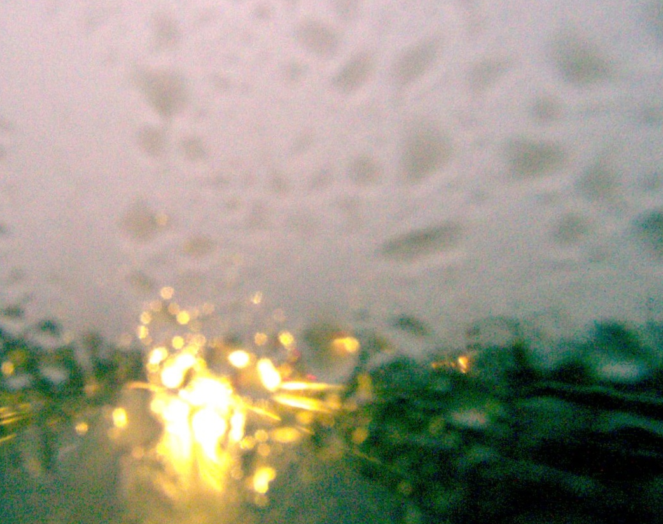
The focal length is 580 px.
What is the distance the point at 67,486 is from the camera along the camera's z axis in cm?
785

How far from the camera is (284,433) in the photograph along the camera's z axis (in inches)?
603

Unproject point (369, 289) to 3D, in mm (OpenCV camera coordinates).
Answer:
(151, 130, 2857)

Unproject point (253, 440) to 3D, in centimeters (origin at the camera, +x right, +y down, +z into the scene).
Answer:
(-185, 431, 1387)

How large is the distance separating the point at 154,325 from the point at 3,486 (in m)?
7.19

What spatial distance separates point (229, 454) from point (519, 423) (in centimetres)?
620

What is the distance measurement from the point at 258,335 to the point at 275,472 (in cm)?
697

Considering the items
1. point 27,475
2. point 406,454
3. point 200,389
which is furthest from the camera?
point 200,389

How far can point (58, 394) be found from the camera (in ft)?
78.0

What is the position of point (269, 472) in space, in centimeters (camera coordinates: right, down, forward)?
(-98, 345, 939)

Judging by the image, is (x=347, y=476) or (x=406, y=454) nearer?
(x=347, y=476)

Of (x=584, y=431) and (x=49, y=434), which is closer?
(x=584, y=431)

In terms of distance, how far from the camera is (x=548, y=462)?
654cm

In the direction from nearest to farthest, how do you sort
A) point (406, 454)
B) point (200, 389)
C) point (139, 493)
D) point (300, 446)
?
point (139, 493), point (406, 454), point (300, 446), point (200, 389)

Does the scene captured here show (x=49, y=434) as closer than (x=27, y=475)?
No

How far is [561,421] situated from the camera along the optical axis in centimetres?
663

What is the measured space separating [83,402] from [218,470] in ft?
78.7

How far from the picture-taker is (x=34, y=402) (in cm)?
2001

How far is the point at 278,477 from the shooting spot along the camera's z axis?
29.5 feet

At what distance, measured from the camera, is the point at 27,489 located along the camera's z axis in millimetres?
7335

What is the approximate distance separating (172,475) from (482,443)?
469 cm

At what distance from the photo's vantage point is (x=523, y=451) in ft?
23.1

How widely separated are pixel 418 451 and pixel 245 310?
919cm
